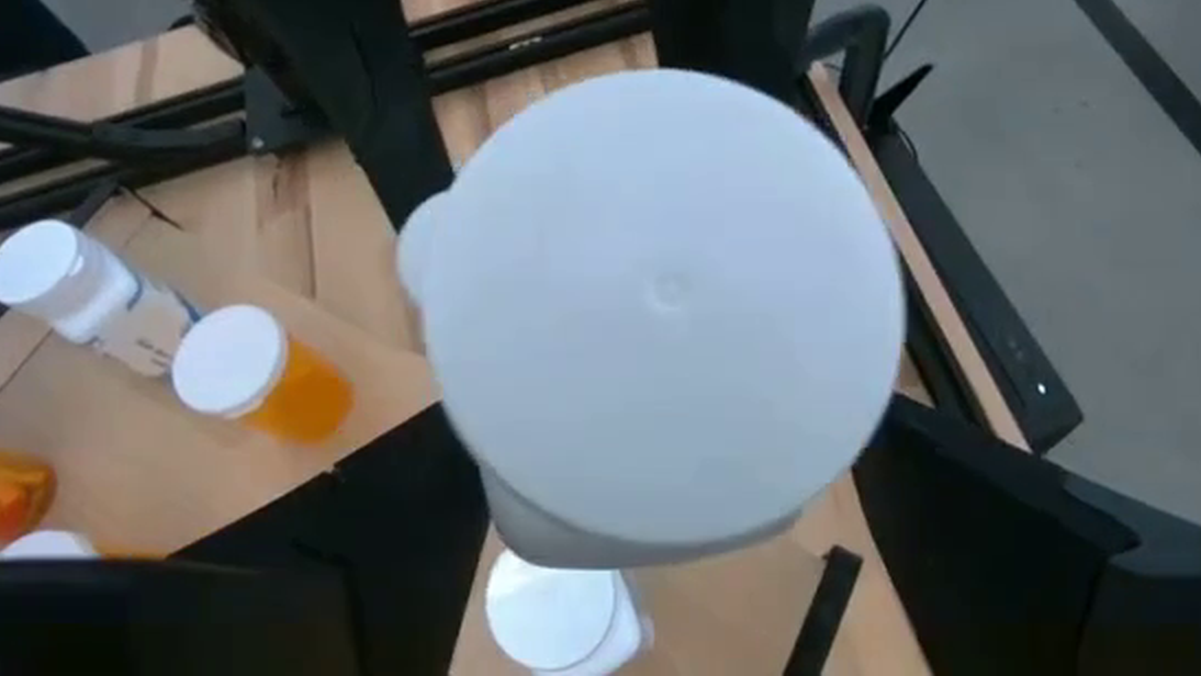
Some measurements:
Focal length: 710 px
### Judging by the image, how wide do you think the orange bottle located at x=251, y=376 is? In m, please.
0.043

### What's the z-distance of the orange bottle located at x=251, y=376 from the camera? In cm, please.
27.2

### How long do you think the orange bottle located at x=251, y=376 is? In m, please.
0.076

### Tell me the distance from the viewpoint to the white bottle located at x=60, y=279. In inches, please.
11.2

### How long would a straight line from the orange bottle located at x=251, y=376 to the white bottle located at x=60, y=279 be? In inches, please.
3.7

